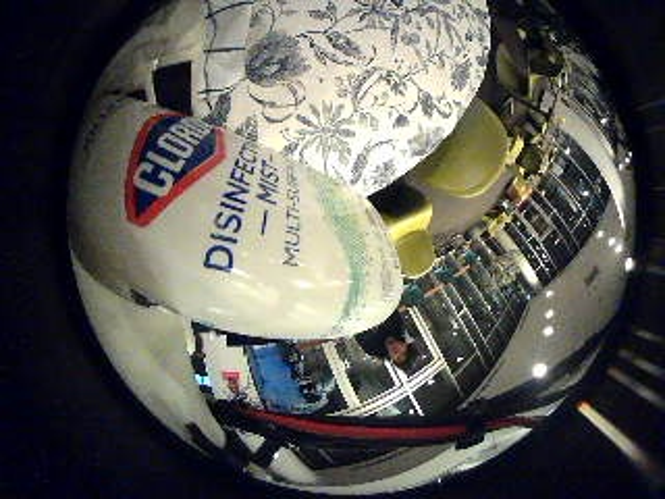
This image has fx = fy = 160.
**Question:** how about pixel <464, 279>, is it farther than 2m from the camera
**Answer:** Yes

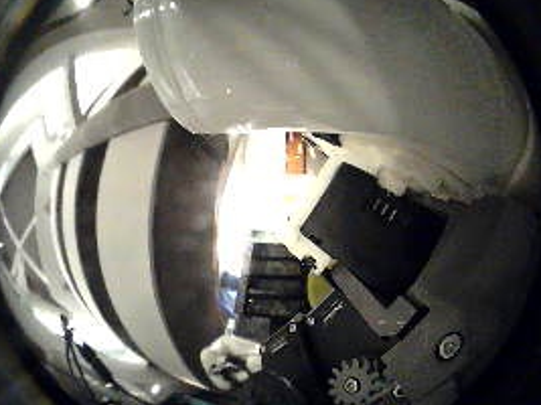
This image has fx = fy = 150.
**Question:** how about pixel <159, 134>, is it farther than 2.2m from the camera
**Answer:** No

